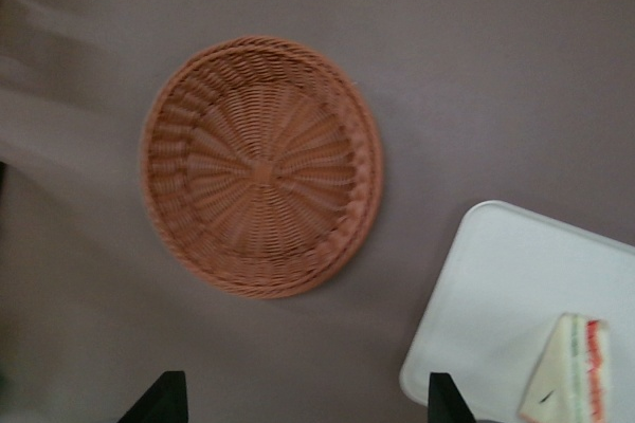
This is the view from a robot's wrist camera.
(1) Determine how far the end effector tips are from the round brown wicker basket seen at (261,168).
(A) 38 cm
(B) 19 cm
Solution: A
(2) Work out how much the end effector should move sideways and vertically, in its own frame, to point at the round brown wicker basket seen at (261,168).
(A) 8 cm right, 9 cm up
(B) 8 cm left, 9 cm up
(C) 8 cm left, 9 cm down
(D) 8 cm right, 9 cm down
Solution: B
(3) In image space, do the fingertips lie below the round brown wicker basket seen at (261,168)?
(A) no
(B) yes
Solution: B
